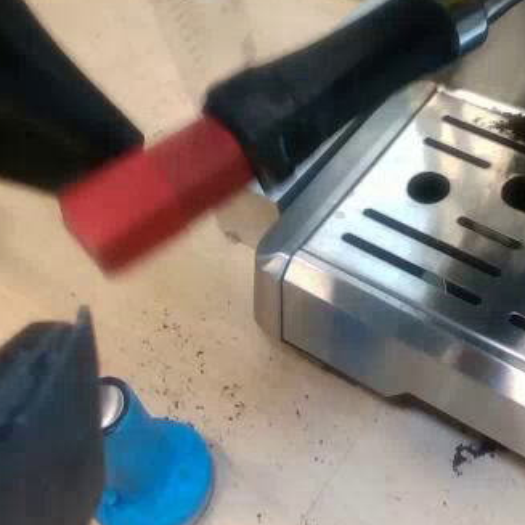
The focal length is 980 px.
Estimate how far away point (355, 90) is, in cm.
27.8
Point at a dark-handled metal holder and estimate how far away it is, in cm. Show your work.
Pixel: (334, 85)
Edges: (270, 61), (327, 142)
Size in the image = √((327 − 270)² + (142 − 61)²) = 99 px
Real size ≈ 2.7 cm
Distance from the camera = focal length × real size ÷ size in the image = 980 × 2.7 ÷ 99 = 26.7 cm
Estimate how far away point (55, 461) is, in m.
0.092
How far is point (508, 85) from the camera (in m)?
0.441
